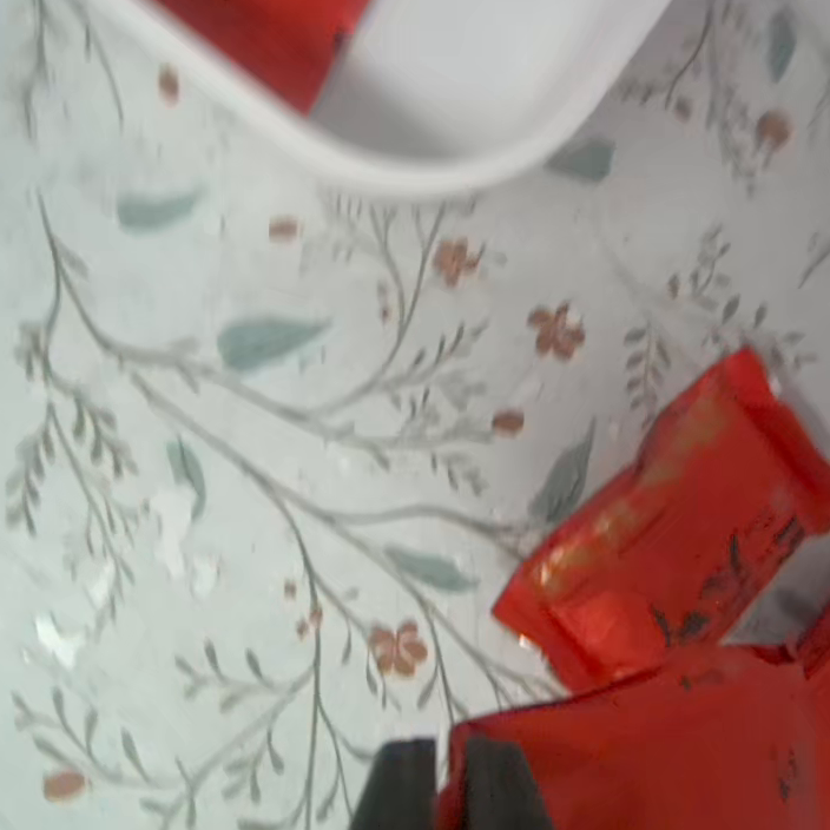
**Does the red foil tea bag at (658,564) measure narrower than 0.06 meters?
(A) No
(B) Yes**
B

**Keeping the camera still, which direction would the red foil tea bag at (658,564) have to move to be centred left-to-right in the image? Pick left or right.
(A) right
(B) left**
B

